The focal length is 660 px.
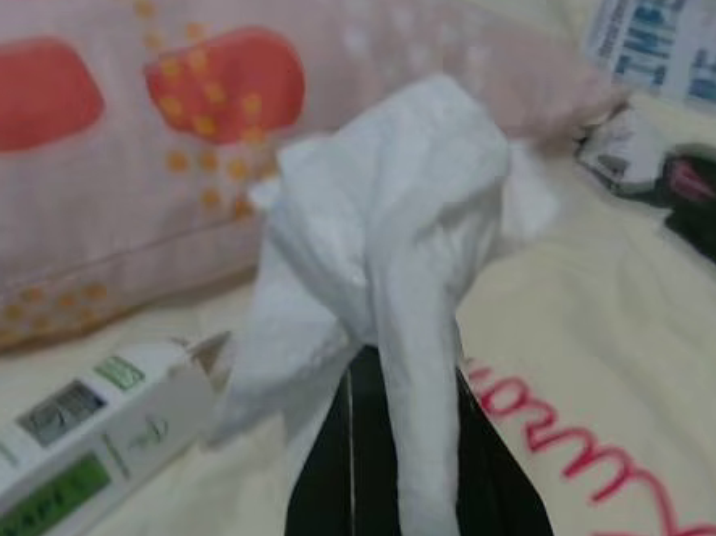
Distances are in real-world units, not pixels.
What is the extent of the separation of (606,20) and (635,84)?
89 millimetres

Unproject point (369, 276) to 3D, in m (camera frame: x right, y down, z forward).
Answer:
(0.002, 0.002, 0.095)

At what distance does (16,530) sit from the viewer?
0.652ft

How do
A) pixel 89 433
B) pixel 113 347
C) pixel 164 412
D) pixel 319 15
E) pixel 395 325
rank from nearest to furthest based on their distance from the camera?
pixel 395 325 < pixel 89 433 < pixel 164 412 < pixel 113 347 < pixel 319 15

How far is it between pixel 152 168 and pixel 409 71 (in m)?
0.144

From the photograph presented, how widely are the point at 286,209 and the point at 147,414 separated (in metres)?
0.138

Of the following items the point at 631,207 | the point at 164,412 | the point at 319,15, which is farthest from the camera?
the point at 631,207

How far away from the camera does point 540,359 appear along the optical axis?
0.919 feet

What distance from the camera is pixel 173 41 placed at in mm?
292

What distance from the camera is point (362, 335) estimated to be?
104 millimetres

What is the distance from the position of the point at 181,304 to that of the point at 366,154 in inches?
7.66

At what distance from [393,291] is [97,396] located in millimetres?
173

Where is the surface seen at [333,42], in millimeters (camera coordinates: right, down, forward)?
(-12, -111, 322)

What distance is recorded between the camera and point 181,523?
0.221 meters

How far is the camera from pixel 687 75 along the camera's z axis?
1.855 ft

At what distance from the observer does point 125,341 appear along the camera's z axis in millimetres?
271

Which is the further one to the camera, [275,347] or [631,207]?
[631,207]

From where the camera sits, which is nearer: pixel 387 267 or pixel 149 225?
pixel 387 267

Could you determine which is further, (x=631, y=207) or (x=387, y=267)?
(x=631, y=207)

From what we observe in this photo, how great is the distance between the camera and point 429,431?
7.3cm

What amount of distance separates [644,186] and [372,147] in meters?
0.303

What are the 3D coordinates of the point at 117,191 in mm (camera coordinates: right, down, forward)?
(-98, -31, 262)

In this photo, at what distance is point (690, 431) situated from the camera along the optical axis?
25.0cm
